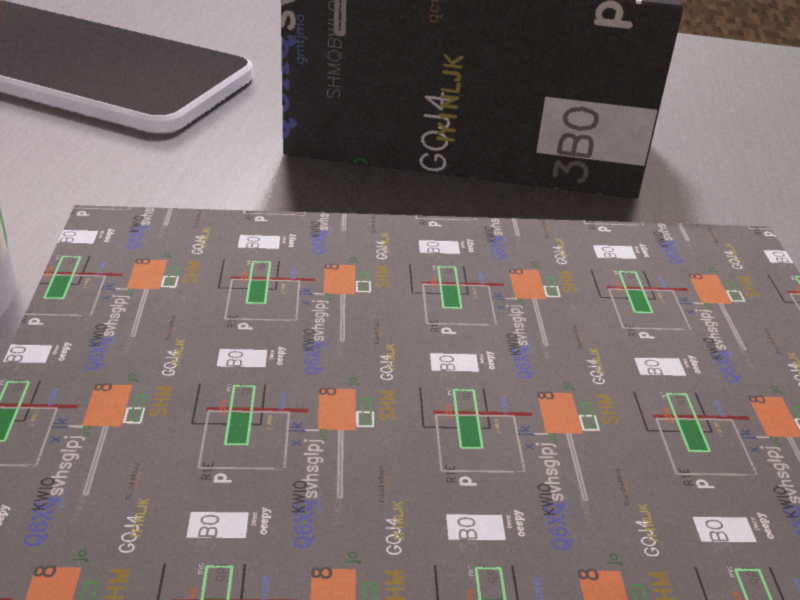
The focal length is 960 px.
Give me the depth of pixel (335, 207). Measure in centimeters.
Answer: 34.6 centimetres
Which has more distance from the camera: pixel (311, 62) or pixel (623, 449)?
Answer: Pixel (311, 62)
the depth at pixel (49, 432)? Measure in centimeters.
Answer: 22.1 centimetres
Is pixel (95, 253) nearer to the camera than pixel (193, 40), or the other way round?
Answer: Pixel (95, 253)
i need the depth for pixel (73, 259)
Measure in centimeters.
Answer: 27.7 centimetres
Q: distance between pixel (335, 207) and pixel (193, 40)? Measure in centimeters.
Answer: 16.8 centimetres
